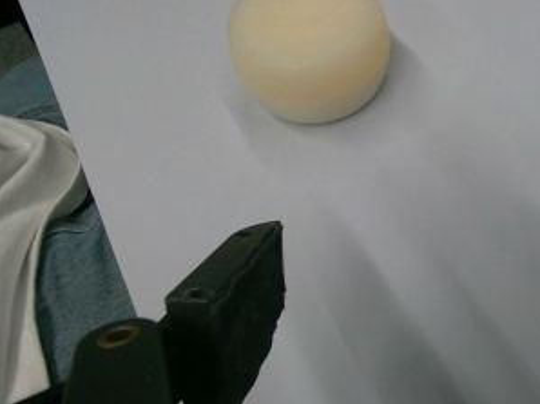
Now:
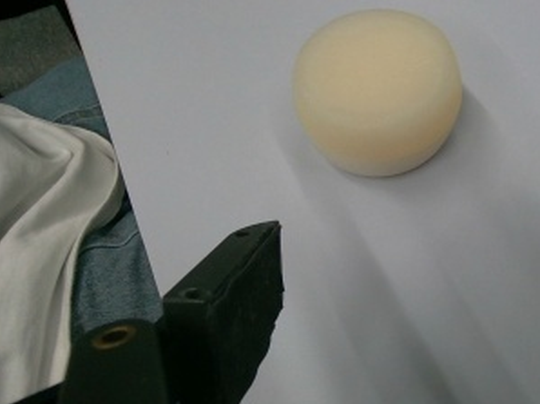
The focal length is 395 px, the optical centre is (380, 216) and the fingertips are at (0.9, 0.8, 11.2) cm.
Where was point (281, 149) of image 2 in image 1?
[227, 109]
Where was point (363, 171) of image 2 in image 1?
[302, 118]
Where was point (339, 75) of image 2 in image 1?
[269, 21]
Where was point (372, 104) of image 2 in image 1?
[300, 46]
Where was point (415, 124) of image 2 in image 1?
[344, 62]
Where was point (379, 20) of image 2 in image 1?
out of view
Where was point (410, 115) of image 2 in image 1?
[338, 53]
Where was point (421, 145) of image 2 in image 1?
[353, 85]
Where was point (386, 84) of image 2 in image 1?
[313, 25]
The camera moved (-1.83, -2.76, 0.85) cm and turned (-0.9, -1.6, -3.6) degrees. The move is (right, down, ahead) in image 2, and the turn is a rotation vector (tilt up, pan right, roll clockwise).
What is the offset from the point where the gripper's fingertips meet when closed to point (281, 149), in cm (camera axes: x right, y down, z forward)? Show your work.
Same point in image 1: (227, 109)
Lens distortion: small
Without the rotation = (227, 109) rotated by (0.9, 1.6, 3.6) degrees = (246, 94)
Disparity in y = 94 - 149 = -55 px
Pixels from centre = 94 - 216 = -122 px
Depth = (focal length · move down - pixels from centre · move ahead) / disparity = (395 · (-2.76) - (-122) · 0.85) / (-55) = (-1090.2 - (-103.7)) / (-55) = -986.5 / (-55) = 17.9 cm
Right of the camera = (x - centre x) · depth / focal length = (281 - 380) · 17.9 / 395 = -4.5 cm
Down from the camera = (y - centre y) · depth / focal length = (149 - 216) · 17.9 / 395 = -3.0 cm
From the fingertips = (right, down, depth) - fingertips = (-4.5, -3.0, 17.9) - (0.9, 0.8, 11.2) = (-5.4, -3.8, 6.7) cm
If I closed now, would that point be between the fingertips? no
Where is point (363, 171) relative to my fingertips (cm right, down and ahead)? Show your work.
Same point in image 1: (302, 118)
Lens distortion: small
Without the rotation = (302, 118) rotated by (0.9, 1.6, 3.6) degrees = (320, 108)
Disparity in y = 108 - 171 = -63 px
Pixels from centre = 108 - 216 = -108 px
Depth = (focal length · move down - pixels from centre · move ahead) / disparity = (395 · (-2.76) - (-108) · 0.85) / (-63) = (-1090.2 - (-91.8)) / (-63) = -998.4 / (-63) = 15.8 cm
Right of the camera = (x - centre x) · depth / focal length = (363 - 380) · 15.8 / 395 = -0.7 cm
Down from the camera = (y - centre y) · depth / focal length = (171 - 216) · 15.8 / 395 = -1.8 cm
From the fingertips = (right, down, depth) - fingertips = (-0.7, -1.8, 15.8) - (0.9, 0.8, 11.2) = (-1.6, -2.6, 4.6) cm
If I closed now, would that point be between the fingertips? no
